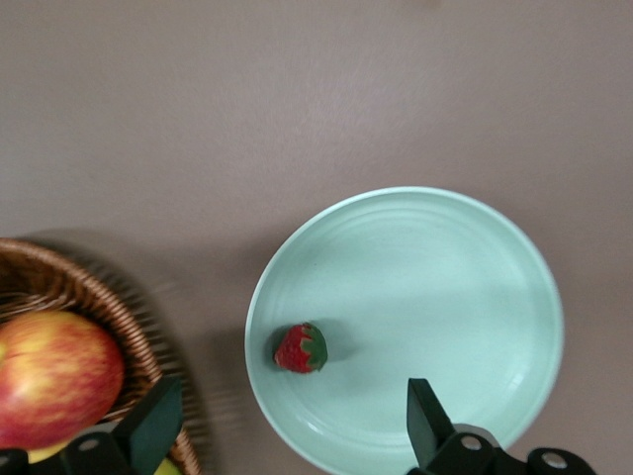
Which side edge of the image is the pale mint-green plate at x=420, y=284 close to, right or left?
Right

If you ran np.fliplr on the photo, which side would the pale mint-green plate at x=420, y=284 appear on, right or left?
Left

